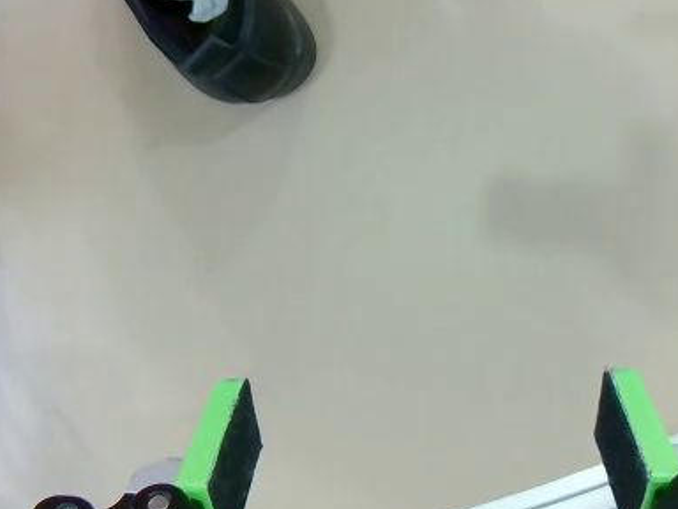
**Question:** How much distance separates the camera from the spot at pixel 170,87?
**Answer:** 16.6 inches

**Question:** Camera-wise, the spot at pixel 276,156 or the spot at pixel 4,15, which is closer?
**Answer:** the spot at pixel 276,156

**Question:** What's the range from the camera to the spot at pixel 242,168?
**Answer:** 16.3 inches

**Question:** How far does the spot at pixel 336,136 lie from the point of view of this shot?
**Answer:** 15.3 inches

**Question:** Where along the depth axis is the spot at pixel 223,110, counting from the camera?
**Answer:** 16.2 inches

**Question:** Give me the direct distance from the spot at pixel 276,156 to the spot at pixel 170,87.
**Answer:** 3.7 inches

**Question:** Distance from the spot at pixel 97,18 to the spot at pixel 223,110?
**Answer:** 5.2 inches

